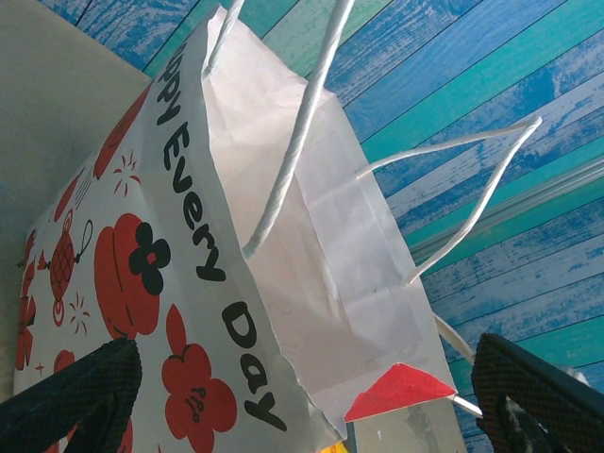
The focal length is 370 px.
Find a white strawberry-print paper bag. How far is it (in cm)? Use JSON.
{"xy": [303, 337], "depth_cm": 26.3}
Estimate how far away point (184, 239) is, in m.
0.139
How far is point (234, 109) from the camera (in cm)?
24.0
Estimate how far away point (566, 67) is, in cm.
64.9
